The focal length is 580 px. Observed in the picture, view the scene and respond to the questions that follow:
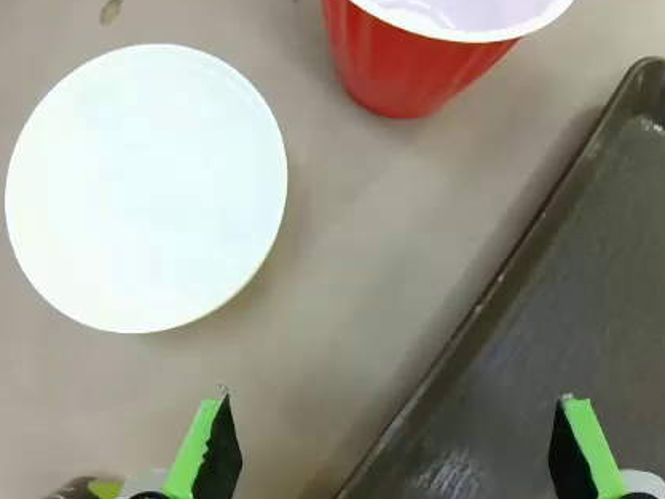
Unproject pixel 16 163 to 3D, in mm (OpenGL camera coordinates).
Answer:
(-126, 34, -206)

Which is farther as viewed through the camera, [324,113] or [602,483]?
[324,113]

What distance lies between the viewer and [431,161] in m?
0.266

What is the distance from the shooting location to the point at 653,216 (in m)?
0.263

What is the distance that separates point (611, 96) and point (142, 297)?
0.752ft

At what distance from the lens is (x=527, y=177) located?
0.266 m

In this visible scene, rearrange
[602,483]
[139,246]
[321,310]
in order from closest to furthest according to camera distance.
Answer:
1. [602,483]
2. [139,246]
3. [321,310]

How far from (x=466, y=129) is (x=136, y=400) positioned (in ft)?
0.651

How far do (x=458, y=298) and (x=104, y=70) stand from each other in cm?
18.1

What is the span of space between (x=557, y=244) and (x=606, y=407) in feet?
0.269

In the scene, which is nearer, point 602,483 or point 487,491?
point 602,483

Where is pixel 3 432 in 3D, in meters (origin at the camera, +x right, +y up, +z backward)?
(-0.158, -0.086, -0.237)

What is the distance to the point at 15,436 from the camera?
237 mm

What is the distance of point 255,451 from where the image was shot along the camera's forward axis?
0.241m

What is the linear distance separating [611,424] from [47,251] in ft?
0.843

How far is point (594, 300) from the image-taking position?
25.4 centimetres

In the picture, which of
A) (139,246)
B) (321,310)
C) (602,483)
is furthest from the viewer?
(321,310)

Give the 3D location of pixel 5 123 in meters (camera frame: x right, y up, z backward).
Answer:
(-0.170, 0.064, -0.262)

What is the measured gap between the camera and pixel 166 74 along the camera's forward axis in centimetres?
21.6

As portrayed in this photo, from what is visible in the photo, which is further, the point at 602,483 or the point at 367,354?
the point at 367,354

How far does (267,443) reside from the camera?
0.242 m

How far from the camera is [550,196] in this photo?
0.797ft

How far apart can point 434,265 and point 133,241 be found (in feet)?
0.429
